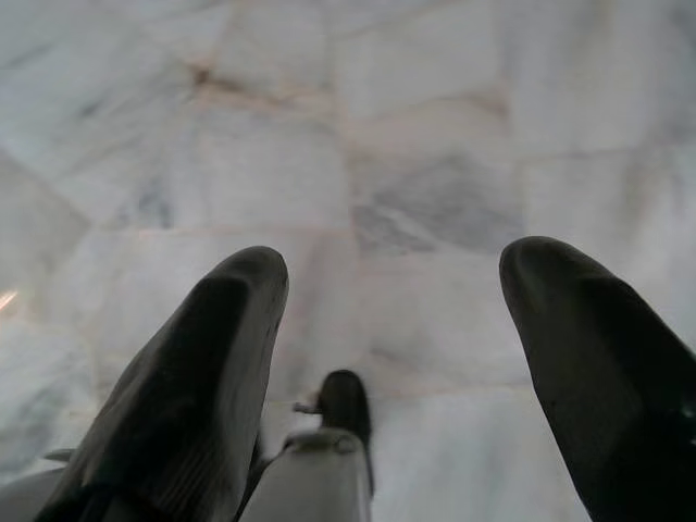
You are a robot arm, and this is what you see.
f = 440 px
What depth would a depth sensor at the camera report for the spot at pixel (482,199)? I need it in m. Tell me briefly.

I'd estimate 0.657 m.

What is the Euclidean distance between the spot at pixel (116,298) and the spot at pixel (437,493)? I need it in m. Tell me briefly.

Looks like 0.582 m.

Is the camera closer to the spot at pixel (116,298) than to the spot at pixel (437,493)? Return a boolean.

false

Depth to the spot at pixel (186,199), please. I need it in m. Tell me briefly.

Around 0.735 m.

Out of the spot at pixel (30,183) and the spot at pixel (396,189), which one is the farther away? Tell me briefly.

The farther one is the spot at pixel (30,183).

What distance separates the spot at pixel (186,199) from the spot at pixel (482,199)? I need it in m. Tell me briefly.

Roughly 0.474 m.

Estimate the distance between the camera and the spot at pixel (23,439). I need it in m. Tell me briefly.

Maybe 0.730 m.

Calculate the distance from the spot at pixel (396,189) to the spot at pixel (23,439). I need it in m. Tell me briefly.

I get 0.733 m.

